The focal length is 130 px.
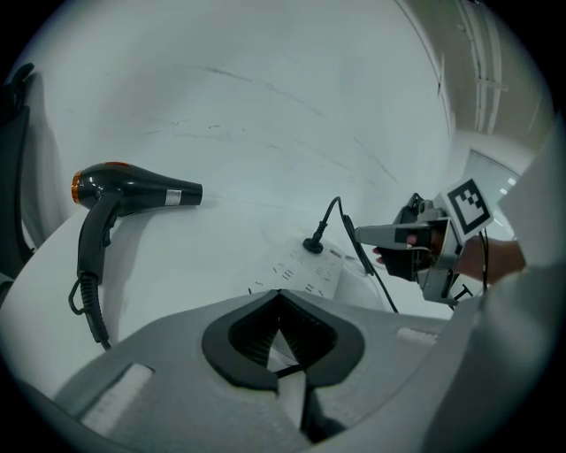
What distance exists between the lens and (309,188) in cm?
43.8

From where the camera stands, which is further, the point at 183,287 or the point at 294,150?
the point at 294,150

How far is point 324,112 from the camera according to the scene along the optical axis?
0.315 meters

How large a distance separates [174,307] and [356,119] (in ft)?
2.079

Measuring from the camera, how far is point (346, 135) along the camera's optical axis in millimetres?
379

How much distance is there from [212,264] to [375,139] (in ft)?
2.240

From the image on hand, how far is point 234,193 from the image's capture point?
1.155 feet

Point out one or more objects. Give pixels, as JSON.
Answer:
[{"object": "dryer", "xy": [133, 191]}]

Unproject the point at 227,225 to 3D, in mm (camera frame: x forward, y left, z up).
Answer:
(241, 101, 0)

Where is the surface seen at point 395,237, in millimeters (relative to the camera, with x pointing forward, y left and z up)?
(141, -147, -16)

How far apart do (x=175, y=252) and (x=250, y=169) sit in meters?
0.270

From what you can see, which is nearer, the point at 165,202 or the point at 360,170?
the point at 165,202

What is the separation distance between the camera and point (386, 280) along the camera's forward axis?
25.3 cm

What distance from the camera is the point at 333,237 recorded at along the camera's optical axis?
0.356 metres

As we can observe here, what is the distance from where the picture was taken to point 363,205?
61.1 cm

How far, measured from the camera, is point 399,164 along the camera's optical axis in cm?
57.1

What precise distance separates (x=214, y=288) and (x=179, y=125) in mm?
345

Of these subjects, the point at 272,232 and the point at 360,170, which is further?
the point at 360,170
